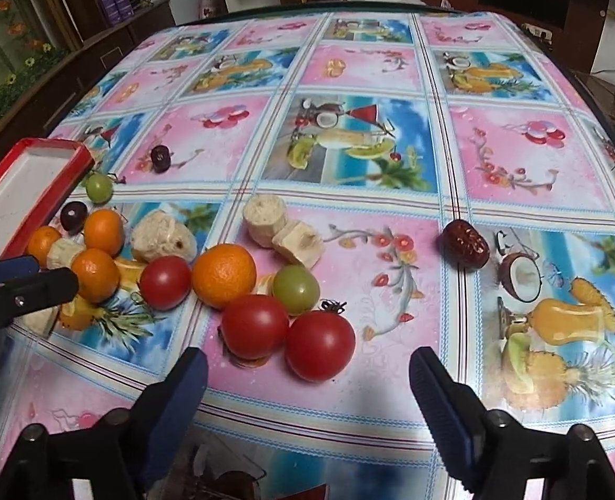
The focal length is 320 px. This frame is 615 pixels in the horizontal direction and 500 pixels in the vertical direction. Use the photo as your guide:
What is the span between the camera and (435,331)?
15.4 centimetres

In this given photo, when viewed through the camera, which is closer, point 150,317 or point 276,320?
point 276,320

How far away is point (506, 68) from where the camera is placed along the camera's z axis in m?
0.281

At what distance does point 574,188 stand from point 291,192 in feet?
0.715

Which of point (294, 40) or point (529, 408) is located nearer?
point (529, 408)

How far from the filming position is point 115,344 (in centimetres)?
17.0

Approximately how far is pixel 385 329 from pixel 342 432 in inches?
2.23

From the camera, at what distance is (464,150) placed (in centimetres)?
22.4

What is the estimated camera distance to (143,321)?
0.582 feet

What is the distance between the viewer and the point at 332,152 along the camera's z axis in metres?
0.237

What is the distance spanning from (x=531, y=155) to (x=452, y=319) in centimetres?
16.4

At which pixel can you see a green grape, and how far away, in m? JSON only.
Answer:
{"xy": [294, 288], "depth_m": 0.156}

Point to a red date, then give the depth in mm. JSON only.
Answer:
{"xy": [464, 243], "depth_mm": 162}

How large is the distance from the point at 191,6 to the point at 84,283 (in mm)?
1785

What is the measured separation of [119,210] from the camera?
0.779 ft

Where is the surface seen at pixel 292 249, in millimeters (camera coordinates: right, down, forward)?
(-8, 0, 166)

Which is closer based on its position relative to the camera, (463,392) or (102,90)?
(463,392)

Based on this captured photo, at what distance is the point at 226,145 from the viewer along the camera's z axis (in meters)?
0.260

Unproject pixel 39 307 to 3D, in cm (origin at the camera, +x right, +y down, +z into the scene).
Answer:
(-12.9, 2.5, 11.4)
